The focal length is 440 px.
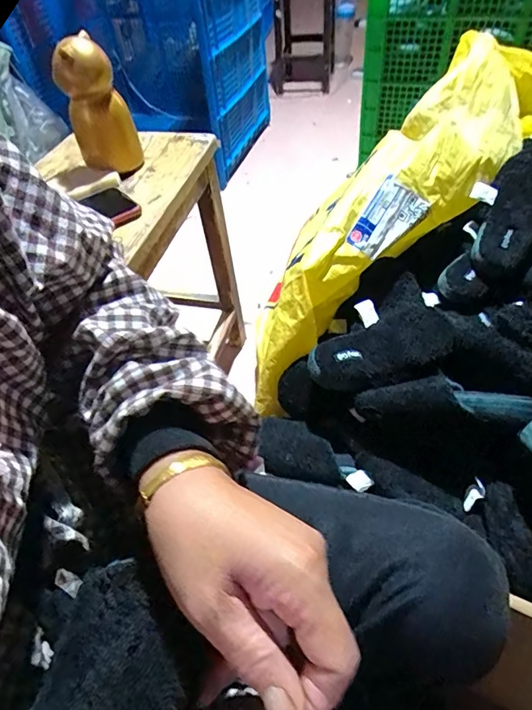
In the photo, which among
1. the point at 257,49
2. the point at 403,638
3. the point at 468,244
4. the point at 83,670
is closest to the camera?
the point at 83,670

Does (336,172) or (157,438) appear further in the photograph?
(336,172)

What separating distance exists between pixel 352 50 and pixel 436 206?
1.933m

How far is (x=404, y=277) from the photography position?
28.96 inches

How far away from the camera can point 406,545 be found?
0.269 meters

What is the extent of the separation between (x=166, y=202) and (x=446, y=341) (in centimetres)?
42.8

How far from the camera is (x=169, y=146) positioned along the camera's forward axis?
68.3cm

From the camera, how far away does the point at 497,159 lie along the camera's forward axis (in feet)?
2.455

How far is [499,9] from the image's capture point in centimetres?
93.6

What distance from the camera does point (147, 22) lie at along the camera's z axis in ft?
6.024

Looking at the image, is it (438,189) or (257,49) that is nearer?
(438,189)

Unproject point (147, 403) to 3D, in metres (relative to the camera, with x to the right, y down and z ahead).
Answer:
(-0.061, 0.025, 0.231)

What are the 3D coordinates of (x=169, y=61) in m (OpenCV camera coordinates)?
(-0.402, -1.218, 1.845)

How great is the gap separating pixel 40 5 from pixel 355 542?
184.3 centimetres

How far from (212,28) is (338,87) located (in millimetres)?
1053

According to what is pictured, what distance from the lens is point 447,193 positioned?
28.41 inches

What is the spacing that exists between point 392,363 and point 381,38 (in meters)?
0.950

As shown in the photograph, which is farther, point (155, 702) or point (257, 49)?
point (257, 49)

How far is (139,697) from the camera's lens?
0.195m

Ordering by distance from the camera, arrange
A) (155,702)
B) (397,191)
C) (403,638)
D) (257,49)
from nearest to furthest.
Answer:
1. (155,702)
2. (403,638)
3. (397,191)
4. (257,49)

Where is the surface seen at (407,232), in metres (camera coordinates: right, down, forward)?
(0.224, -0.193, 0.701)

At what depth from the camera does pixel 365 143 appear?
1.348 metres

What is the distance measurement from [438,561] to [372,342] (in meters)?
0.411
